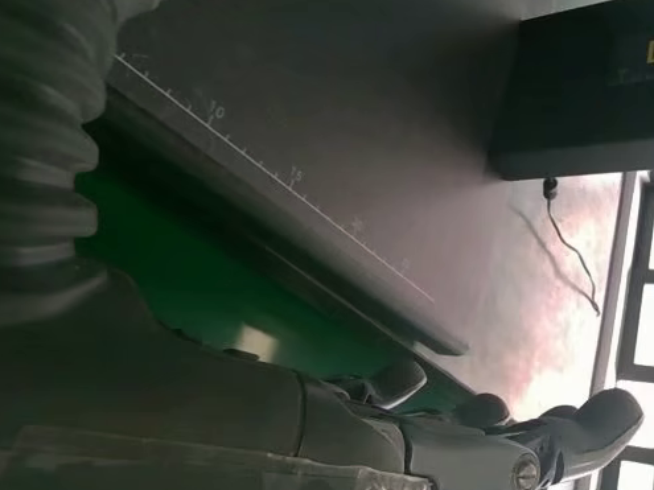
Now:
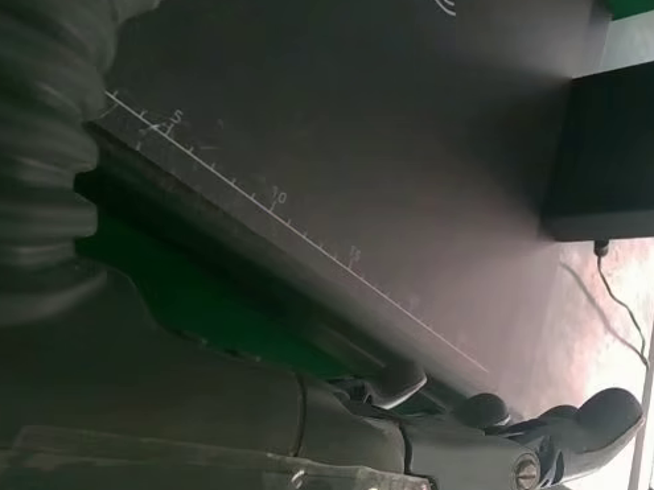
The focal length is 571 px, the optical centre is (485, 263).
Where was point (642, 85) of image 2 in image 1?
[589, 26]
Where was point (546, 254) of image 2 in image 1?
[495, 194]
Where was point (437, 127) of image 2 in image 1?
[381, 57]
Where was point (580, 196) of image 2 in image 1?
[527, 134]
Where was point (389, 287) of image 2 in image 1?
[332, 210]
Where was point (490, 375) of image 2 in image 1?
[436, 305]
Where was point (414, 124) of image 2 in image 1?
[356, 52]
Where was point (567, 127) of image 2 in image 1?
[516, 68]
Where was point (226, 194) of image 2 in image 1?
[162, 104]
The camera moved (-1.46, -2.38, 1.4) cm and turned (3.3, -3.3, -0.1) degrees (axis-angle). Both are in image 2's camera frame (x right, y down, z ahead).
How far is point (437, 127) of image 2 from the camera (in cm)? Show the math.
Match in image 1: (381, 57)
Lens distortion: small
Corrected for the turn = (381, 57) rotated by (-3.3, 3.3, 0.1) degrees = (417, 95)
Shift in y = 95 - 127 = -32 px
Pixels from centre = 95 - 263 = -168 px
Depth = (focal length * move down - pixels from centre * move ahead) / shift = (571 * (-2.38) - (-168) * 1.4) / (-32) = (-1358.98 - (-235.2)) / (-32) = -1123.78 / (-32) = 35.1 cm
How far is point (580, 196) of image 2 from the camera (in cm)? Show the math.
Match in image 1: (527, 134)
Lens distortion: small
Corrected for the turn = (527, 134) rotated by (-3.3, 3.3, 0.1) degrees = (560, 168)
Shift in y = 168 - 196 = -28 px
Pixels from centre = 168 - 263 = -95 px
Depth = (focal length * move down - pixels from centre * move ahead) / shift = (571 * (-2.38) - (-95) * 1.4) / (-28) = (-1358.98 - (-133)) / (-28) = -1225.98 / (-28) = 43.8 cm
